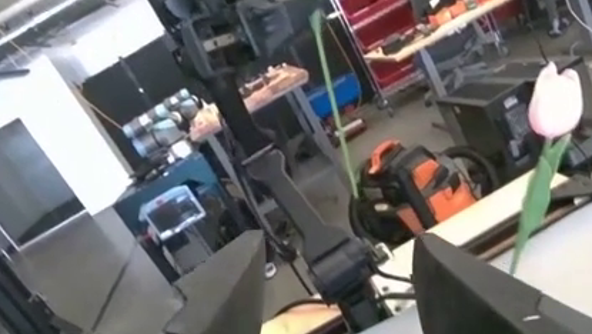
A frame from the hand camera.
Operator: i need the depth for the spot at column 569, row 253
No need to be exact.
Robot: Roughly 58 centimetres.
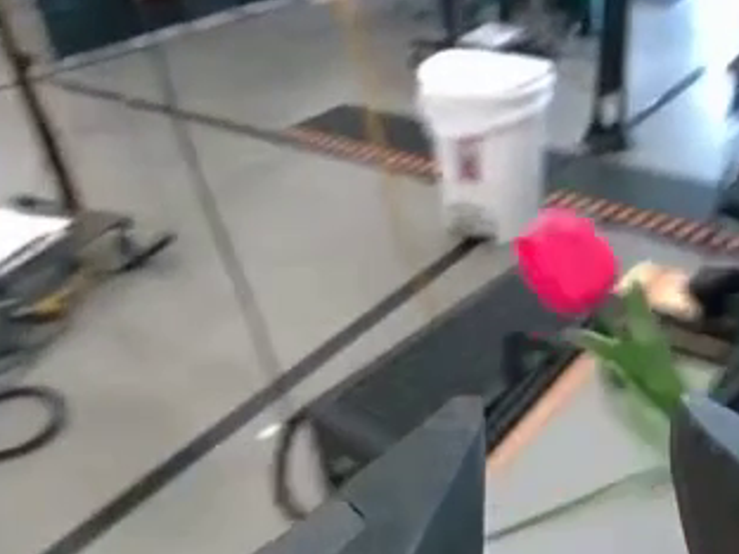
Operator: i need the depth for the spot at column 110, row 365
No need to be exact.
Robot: Roughly 245 centimetres.
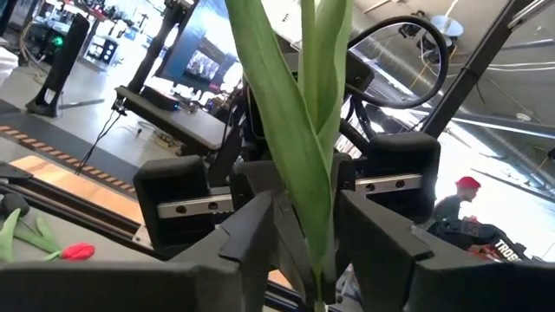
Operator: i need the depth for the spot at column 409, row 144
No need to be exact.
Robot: Roughly 17 centimetres.
